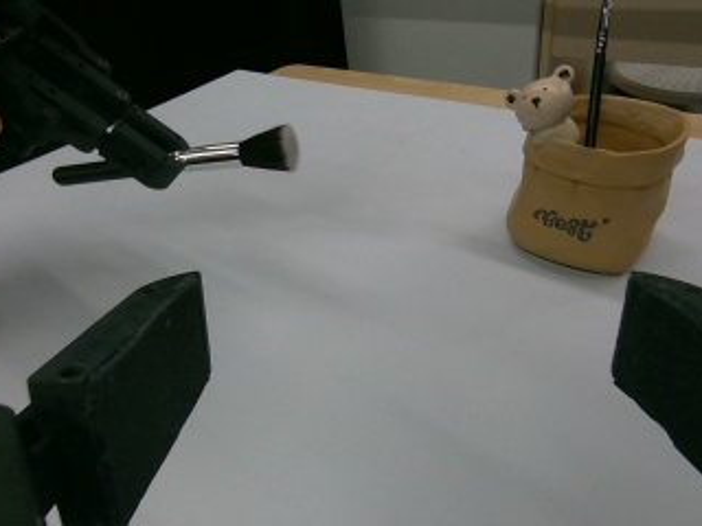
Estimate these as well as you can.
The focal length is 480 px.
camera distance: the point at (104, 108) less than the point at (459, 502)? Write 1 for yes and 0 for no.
0
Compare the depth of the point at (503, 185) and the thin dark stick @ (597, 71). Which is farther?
point at (503, 185)
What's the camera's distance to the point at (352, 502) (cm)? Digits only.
18.9
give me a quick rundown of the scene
A white tabletop is seen between two dark gripper fingers at the bottom left and right edges. At the upper left, another dark robot gripper is holding a brush with a black handle. At the upper right there's a tan pot with a small bear figure on its rim and a thin dark stick standing in it.
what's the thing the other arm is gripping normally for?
It looks like a makeup brush, normally used for applying or blending cosmetics on the face.
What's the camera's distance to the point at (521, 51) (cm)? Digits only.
141.4
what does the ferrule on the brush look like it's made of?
It looks like shiny silver-coloured metal.
